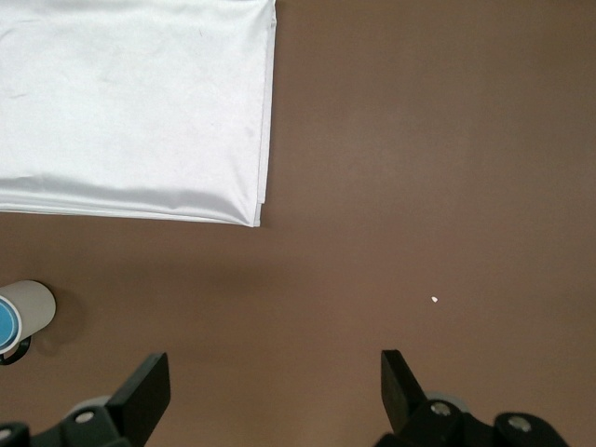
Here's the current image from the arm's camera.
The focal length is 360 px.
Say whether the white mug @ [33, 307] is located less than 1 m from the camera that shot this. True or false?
true

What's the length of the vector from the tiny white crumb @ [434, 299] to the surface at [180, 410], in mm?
Around 475 mm, point to point.

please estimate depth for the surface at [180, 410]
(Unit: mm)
Looks like 620 mm.

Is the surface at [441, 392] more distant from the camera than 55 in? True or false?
false

